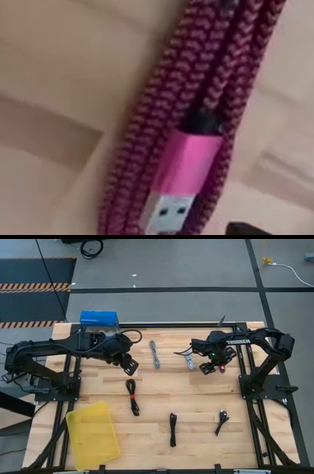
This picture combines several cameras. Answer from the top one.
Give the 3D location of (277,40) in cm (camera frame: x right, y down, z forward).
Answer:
(3.2, -2.1, 14.5)

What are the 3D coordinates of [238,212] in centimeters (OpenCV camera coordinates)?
(2.7, 3.3, 17.1)

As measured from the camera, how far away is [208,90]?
0.131m

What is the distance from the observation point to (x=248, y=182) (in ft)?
0.545

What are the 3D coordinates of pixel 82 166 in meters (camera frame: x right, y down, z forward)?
(-0.021, 0.014, 0.137)

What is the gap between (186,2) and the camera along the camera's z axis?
0.128 metres

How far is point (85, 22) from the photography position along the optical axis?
0.390 ft

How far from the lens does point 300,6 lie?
0.143 metres

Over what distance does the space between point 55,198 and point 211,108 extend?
0.050 metres

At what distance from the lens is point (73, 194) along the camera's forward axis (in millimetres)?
140

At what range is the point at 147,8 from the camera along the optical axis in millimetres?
124

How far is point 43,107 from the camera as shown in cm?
12.3

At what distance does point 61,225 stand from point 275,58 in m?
0.078

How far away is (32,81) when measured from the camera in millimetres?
119
